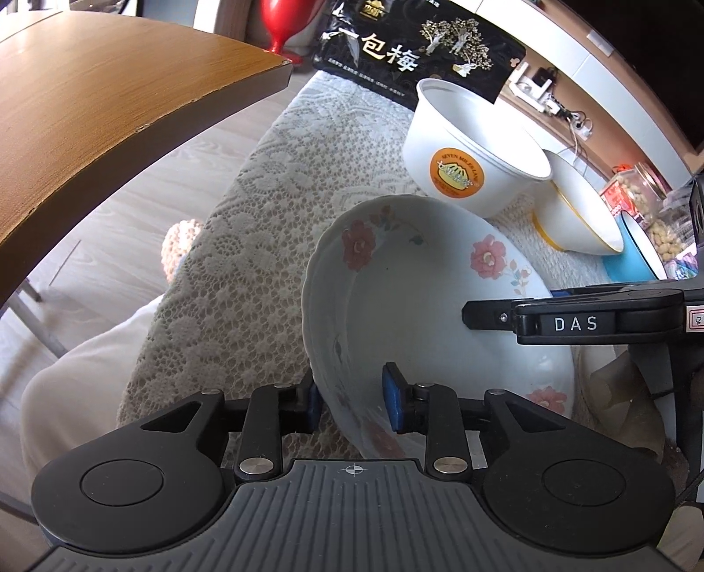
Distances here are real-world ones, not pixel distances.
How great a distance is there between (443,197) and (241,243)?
173 millimetres

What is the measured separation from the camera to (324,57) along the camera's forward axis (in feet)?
1.156

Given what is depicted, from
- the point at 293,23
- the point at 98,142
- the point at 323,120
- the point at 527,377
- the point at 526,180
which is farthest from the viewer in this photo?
the point at 293,23

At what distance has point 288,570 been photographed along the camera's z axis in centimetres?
3.4

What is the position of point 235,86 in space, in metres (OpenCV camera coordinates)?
(-0.044, -0.077, 0.101)

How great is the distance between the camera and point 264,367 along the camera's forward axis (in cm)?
16.1

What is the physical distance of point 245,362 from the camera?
15.8 centimetres

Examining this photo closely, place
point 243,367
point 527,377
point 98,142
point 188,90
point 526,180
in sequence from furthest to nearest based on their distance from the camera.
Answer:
point 526,180
point 527,377
point 243,367
point 188,90
point 98,142

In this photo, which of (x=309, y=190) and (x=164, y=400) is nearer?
(x=164, y=400)

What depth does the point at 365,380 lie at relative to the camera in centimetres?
15.7

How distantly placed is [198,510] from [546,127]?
1955 millimetres

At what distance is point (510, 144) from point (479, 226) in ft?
0.544

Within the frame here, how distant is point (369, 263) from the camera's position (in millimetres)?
184

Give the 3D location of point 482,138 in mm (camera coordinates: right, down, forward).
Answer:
(143, -167, 316)

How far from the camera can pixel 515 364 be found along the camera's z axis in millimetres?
192

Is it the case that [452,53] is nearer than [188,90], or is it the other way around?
[188,90]

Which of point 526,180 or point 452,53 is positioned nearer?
point 526,180

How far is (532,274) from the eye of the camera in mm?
206

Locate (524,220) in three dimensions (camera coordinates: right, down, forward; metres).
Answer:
(0.200, -0.081, 0.339)

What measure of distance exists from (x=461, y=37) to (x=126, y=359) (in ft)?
1.593

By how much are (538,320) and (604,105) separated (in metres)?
1.890

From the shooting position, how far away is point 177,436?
0.064 m
